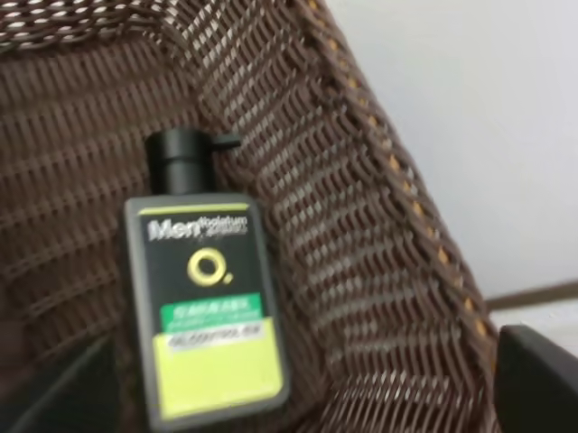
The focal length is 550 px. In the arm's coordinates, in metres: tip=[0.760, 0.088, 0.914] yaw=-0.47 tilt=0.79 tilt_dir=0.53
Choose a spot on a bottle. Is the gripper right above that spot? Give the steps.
Bottle: at (206, 306)
Going straight down, the gripper lands at: (147, 357)
Error right in the picture ≈ 0.022 m
Error up in the picture ≈ 0.020 m
Picture right, in the arm's axes = (cos(yaw), sin(yaw)) = (cos(-0.47), sin(-0.47)) = (0.892, -0.453)
Picture up, in the arm's axes = (-sin(yaw), cos(yaw)) = (0.453, 0.892)
Move = error right × picture right + error up × picture up = 0.022 × (0.892, -0.453) + 0.020 × (0.453, 0.892) = (0.029, 0.008) m
Target = tip + move = (0.760, 0.088) + (0.029, 0.008) = (0.789, 0.096) m
Distance to move = √(0.029² + 0.008²) = 0.030 m
Lined up (within 0.02 m)? 0.030 ≥ 0.02, so no
